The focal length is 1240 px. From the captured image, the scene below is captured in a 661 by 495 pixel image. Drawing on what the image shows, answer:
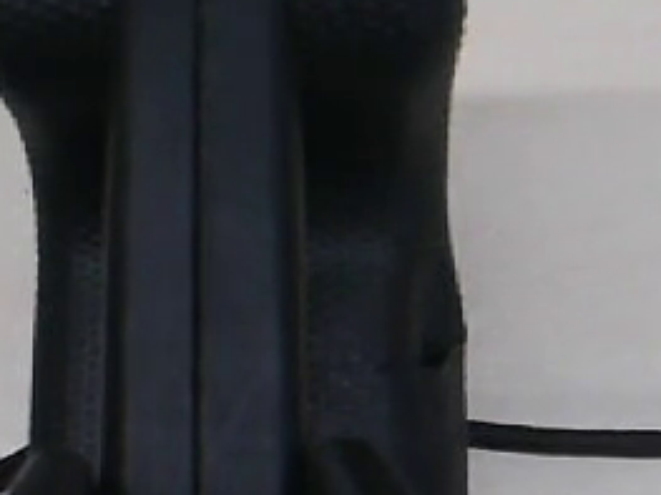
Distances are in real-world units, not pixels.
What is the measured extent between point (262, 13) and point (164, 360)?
0.04 metres

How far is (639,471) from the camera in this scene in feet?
1.08

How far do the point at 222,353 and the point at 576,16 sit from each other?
0.28m

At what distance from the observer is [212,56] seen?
12.4 centimetres

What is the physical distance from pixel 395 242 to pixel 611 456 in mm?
195

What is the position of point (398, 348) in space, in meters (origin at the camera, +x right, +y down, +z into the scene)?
(0.008, 0.012, 0.153)

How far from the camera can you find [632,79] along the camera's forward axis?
0.36 meters

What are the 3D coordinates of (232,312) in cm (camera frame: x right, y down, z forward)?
(-0.9, 0.6, 11.6)

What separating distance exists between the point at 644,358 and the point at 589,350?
0.01m

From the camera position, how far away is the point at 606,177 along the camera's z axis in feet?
1.16

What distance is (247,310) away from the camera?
0.380 feet

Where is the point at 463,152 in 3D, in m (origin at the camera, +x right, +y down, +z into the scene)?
(0.037, -0.027, 0.361)

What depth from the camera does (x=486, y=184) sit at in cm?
35.7

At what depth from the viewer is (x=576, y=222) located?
0.35m

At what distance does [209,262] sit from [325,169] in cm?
3.4

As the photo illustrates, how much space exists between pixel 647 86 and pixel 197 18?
10.15 inches

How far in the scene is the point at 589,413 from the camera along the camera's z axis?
336 millimetres

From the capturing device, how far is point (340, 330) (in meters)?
0.15
